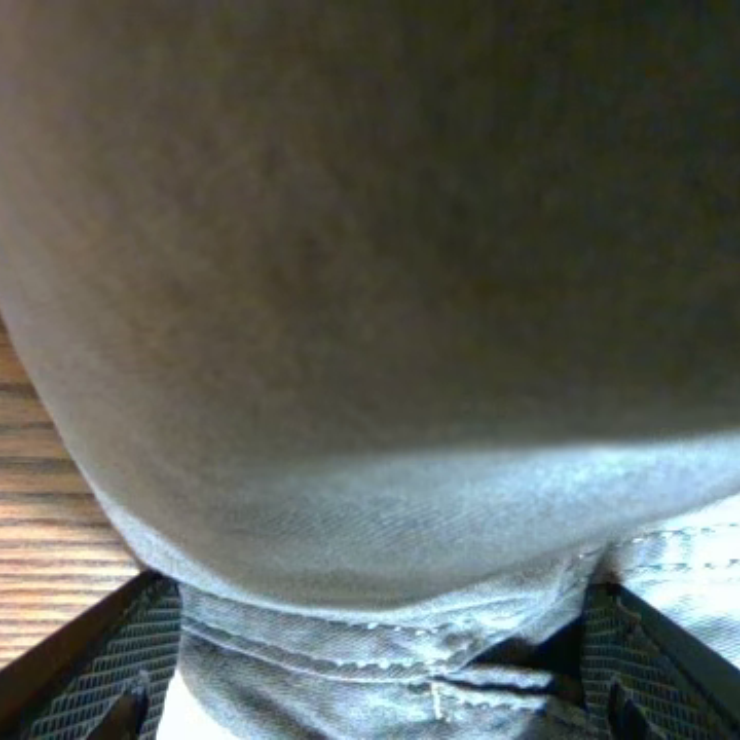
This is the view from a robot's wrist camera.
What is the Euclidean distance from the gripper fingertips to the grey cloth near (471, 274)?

The gap is 5.4 cm.

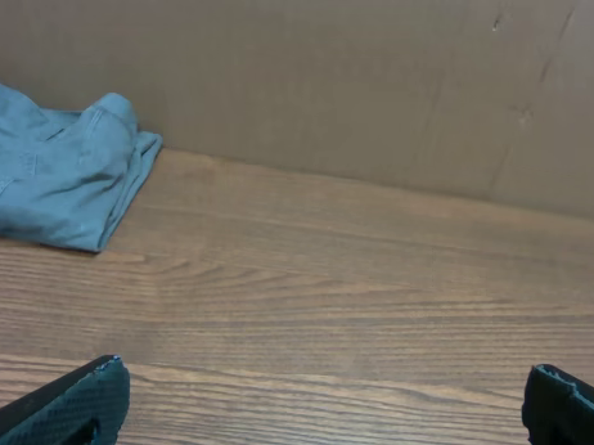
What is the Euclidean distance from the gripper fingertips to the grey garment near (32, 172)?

The gap is 39.7 cm.

